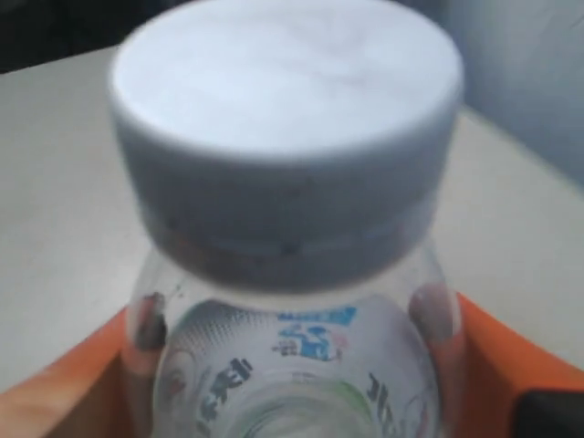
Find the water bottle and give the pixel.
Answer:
(292, 357)

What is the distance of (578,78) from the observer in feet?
1.581

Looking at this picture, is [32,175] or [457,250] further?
[32,175]

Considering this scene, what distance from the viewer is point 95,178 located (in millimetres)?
478

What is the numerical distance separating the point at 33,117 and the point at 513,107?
59.4 centimetres

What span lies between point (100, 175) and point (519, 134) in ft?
1.630

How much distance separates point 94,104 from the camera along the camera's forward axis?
22.97 inches

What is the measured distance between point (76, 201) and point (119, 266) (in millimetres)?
107

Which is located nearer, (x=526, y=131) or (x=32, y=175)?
(x=32, y=175)

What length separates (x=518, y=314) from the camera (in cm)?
34.7

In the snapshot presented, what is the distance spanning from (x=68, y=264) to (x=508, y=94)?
52.5cm

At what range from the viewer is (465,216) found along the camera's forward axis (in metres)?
0.424

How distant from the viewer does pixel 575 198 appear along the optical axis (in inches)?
17.26

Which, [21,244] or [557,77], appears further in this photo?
[557,77]

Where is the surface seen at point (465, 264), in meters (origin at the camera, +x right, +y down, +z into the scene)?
(0.149, 0.054, 0.384)

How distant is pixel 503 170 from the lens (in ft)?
1.553

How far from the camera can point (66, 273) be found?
1.275ft

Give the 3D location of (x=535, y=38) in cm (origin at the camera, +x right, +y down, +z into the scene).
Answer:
(27.3, -18.1, 50.7)
